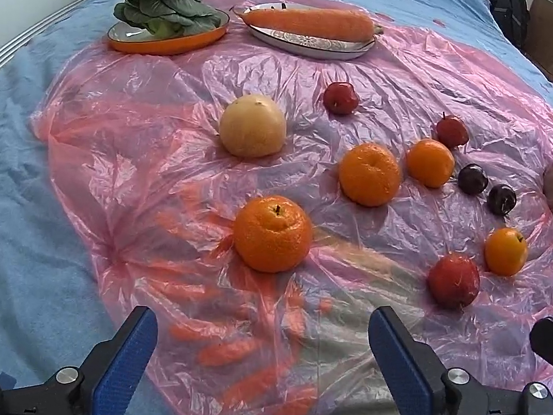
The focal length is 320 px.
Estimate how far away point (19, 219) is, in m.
0.186
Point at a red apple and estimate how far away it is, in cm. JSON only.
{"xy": [455, 280], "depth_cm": 16.5}
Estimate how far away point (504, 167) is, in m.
0.256
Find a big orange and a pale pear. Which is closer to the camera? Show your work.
Big orange: at (273, 233), depth ≈ 16.7 cm
Pale pear: at (254, 126), depth ≈ 21.8 cm
Compare the depths: 16.7 < 21.8
Answer: big orange
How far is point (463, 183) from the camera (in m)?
0.238
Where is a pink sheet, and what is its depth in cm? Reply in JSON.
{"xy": [135, 145], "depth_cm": 21.6}
